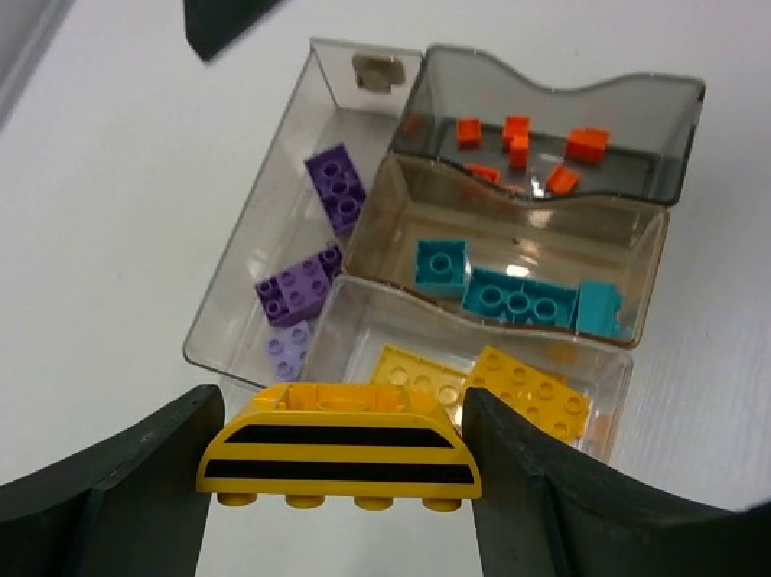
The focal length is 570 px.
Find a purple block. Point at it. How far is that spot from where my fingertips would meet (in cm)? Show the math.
Where the fingertips would meet: pixel (339, 401), depth ≈ 14.9 cm
Purple block: pixel (334, 173), depth ≈ 39.2 cm
Ahead = object depth − fingertip depth = 39.2 − 14.9 = 24.3 cm
Right of the fingertips ≈ -1.3 cm
Down from the fingertips ≈ -13.2 cm
Distance = √(ahead² + right² + down²) = √(24.3² + (-1.3)² + (-13.2)²) = 27.7 cm
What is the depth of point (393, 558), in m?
0.328
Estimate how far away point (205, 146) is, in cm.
44.3
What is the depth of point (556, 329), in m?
0.287
